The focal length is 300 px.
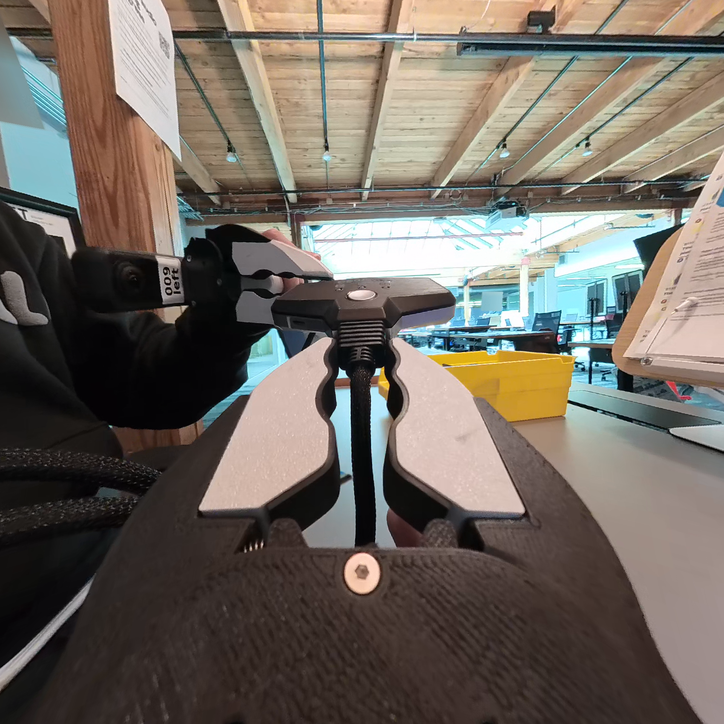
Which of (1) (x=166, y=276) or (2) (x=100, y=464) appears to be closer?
(2) (x=100, y=464)

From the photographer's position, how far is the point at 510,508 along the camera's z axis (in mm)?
64

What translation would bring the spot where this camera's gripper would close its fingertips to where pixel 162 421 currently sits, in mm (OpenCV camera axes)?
(-278, 90, 278)

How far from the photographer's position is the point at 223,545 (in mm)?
57

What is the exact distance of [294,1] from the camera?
2362mm

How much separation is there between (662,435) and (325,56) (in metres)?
3.886

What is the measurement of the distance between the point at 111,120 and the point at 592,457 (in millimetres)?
1220

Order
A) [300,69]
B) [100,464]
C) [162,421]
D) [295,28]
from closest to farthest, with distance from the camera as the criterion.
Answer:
[100,464] → [162,421] → [295,28] → [300,69]

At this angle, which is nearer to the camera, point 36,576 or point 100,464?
point 100,464

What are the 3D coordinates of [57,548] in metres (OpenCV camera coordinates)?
(-0.248, 0.152, 0.247)

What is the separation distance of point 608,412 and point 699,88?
5.605 metres

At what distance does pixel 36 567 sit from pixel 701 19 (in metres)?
4.741

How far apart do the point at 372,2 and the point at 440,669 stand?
3.711 m

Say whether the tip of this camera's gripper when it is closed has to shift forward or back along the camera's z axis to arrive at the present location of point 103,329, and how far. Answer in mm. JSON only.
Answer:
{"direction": "forward", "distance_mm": 224}

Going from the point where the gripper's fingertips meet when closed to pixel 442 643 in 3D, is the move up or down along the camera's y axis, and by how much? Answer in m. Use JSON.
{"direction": "down", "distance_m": 0.048}

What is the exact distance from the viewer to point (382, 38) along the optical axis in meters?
2.187

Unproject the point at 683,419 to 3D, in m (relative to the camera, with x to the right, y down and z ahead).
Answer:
(0.497, 0.088, 0.470)

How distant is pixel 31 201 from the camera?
0.616 metres

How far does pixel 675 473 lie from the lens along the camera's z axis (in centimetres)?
31.2

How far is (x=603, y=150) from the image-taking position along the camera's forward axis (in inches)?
184.94

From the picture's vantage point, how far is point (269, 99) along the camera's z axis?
9.871ft

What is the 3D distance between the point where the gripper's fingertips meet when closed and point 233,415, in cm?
7.2

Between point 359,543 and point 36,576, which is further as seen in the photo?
point 36,576

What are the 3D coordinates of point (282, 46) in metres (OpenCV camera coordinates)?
(-0.711, -2.826, 2.721)

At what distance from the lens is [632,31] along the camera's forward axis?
2.754m

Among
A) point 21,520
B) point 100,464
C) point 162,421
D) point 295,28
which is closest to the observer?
point 21,520

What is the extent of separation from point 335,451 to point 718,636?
0.233 meters
